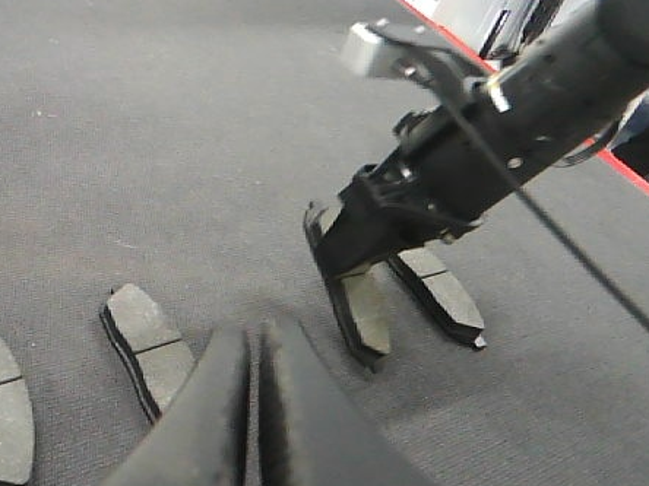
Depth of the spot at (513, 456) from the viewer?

Estimated at 18.5 in.

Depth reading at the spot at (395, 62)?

That's 14.3 in.

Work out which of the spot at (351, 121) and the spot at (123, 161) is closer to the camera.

The spot at (123, 161), I think.

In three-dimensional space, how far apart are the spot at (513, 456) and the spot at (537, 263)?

Around 8.6 in, point to point.

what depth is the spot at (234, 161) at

Around 23.3 in.

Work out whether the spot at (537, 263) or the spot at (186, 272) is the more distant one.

The spot at (537, 263), by depth.

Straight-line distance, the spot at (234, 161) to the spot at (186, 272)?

It comes to 5.8 in.

